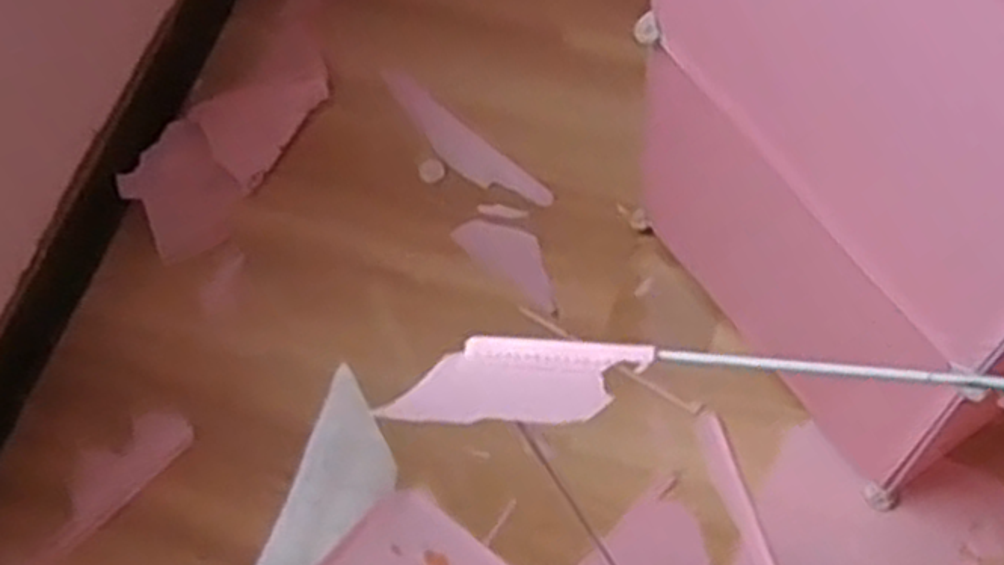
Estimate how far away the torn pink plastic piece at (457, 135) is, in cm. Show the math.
Endpoints: (384, 75), (547, 206)
Actual size ≈ 28.8 cm
Size in the image = √((547 − 384)² + (206 − 75)²) = 209 px
Focal length ≈ 1070 px
Distance = focal length × actual size / size in the image = 1070 × 28.8 / 209 = 147.4 cm
